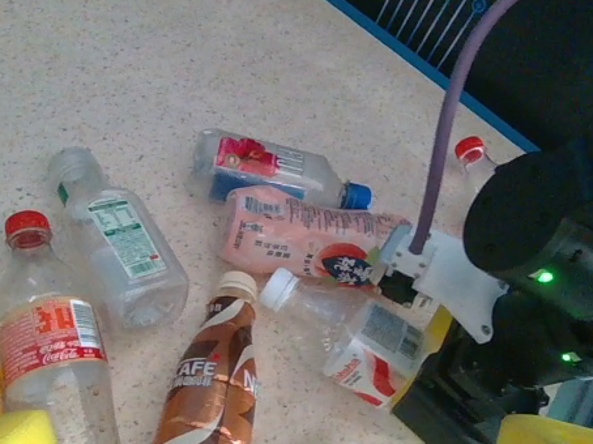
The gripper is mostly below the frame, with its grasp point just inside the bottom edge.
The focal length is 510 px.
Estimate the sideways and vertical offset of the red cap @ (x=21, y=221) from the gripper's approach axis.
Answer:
Left 7.1 inches / down 2.8 inches.
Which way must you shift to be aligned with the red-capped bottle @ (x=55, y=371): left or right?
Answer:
Left.
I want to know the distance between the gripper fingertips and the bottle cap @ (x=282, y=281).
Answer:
Roughly 11.7 inches.
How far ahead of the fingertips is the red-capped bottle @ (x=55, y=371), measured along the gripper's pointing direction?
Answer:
Roughly 6.4 inches.
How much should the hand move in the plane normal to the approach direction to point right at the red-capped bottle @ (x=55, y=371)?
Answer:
Left 5.0 inches / down 4.9 inches.
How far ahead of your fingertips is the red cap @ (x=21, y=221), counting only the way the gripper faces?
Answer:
Roughly 10.3 inches.
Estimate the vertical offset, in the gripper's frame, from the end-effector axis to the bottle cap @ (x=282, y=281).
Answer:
Down 4.8 inches.
